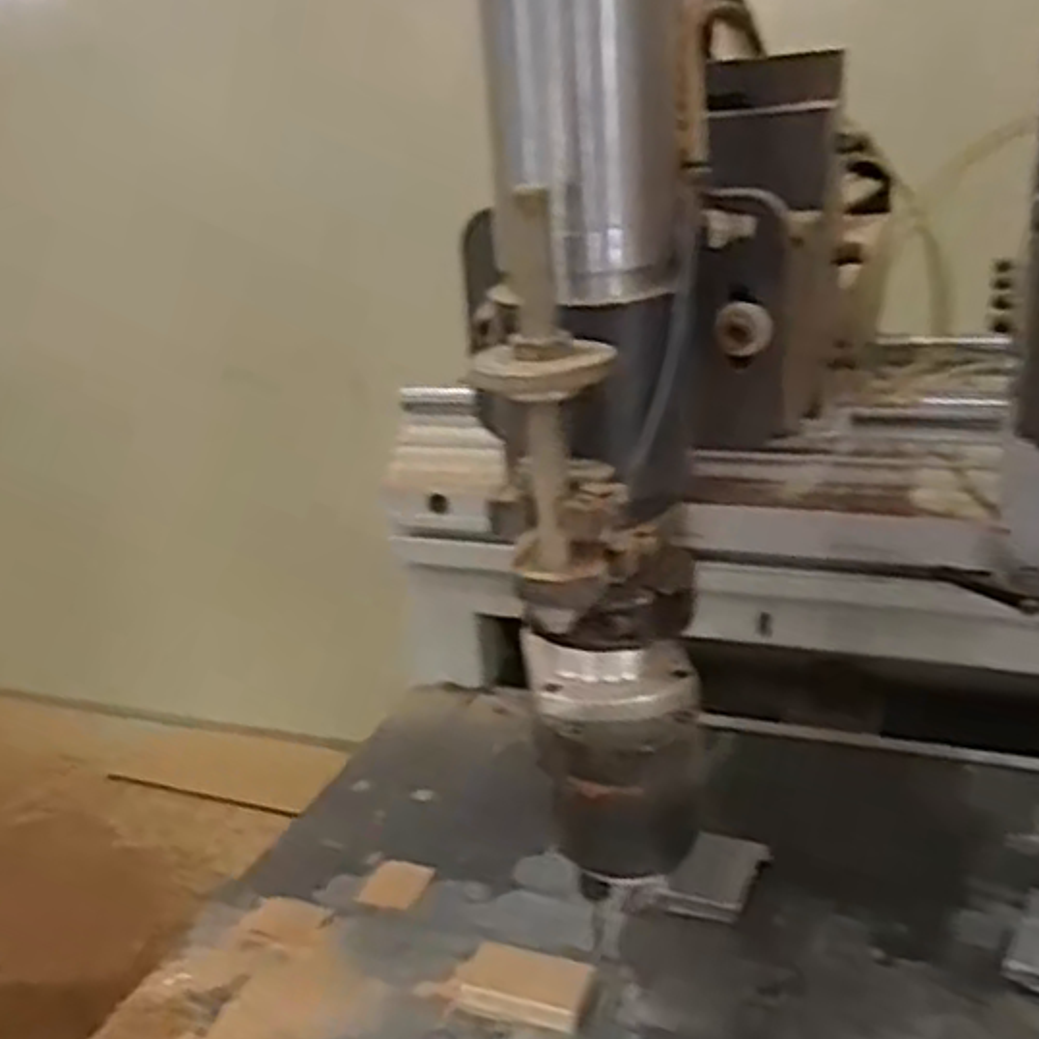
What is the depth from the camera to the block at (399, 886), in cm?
76.2
